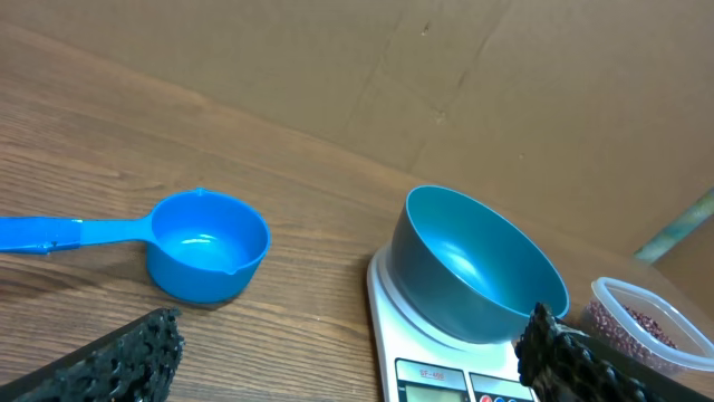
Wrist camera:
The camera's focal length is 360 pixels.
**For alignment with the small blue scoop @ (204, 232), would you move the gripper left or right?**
Left.

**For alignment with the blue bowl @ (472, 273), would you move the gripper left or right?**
Right.

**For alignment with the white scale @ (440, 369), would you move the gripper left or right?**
Right.

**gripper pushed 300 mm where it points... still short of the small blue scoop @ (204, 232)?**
No.

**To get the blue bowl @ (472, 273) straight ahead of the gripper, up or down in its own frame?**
Down.

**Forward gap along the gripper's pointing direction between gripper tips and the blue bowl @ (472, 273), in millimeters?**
257 mm.

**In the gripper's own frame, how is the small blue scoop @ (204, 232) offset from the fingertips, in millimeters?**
Left: 131 mm, down: 87 mm, forward: 194 mm.

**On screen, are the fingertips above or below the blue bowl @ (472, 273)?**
Below.

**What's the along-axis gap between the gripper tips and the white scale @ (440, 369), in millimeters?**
136 mm.

